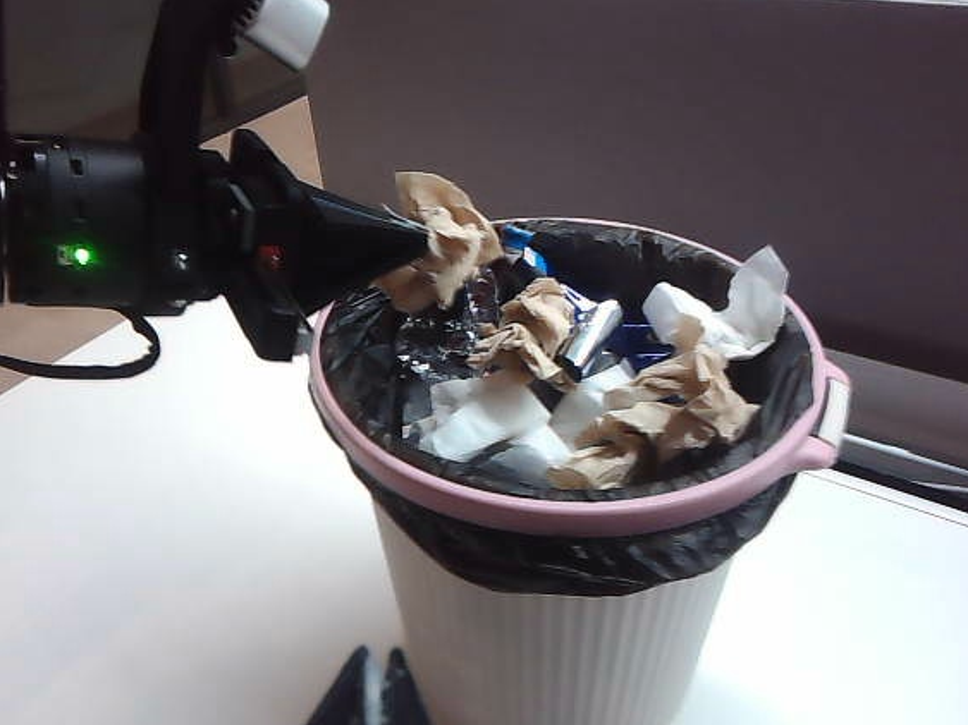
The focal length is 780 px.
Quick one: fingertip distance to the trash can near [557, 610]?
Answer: 28 cm in a straight line.
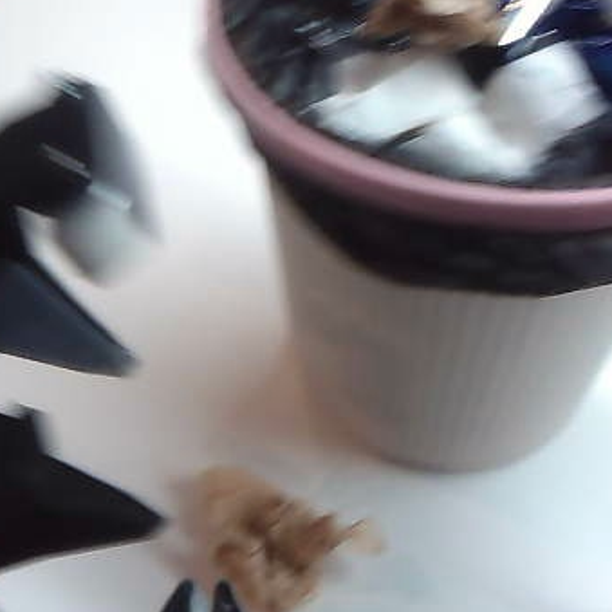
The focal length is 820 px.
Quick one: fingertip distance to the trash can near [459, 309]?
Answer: 26 cm in a straight line.
